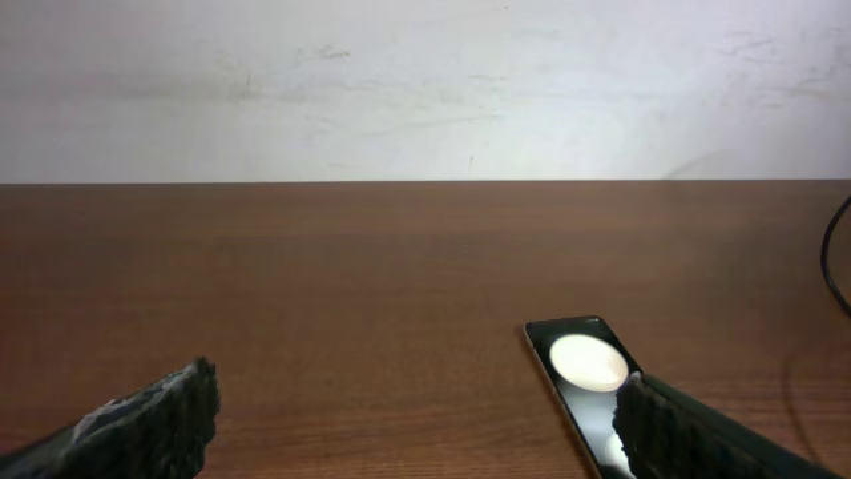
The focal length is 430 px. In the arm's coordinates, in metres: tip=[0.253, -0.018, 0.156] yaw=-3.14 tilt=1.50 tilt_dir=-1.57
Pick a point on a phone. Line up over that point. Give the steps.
Phone: pixel (587, 361)
Going straight down, the gripper lands: below the image
Gap right in the image: about 0.124 m
Gap up in the image: about 0.171 m
Image right, in the arm's axes = (cos(yaw), sin(yaw)) = (cos(-3.14), sin(-3.14)) = (-1.000, -0.002)
Image up, in the arm's axes = (-sin(yaw), cos(yaw)) = (0.002, -1.000)
Move = gap right * image right + gap up * image up = 0.124 * (-1.000, -0.002) + 0.171 * (0.002, -1.000) = (-0.124, -0.171) m
Goal = tip + move = (0.253, -0.018) + (-0.124, -0.171) = (0.129, -0.189) m
Length of the move = sqrt((-0.124)^2 + (-0.171)^2) = 0.211 m
Lined up before moving (within 0.02 m)? 0.211 >= 0.02, so no
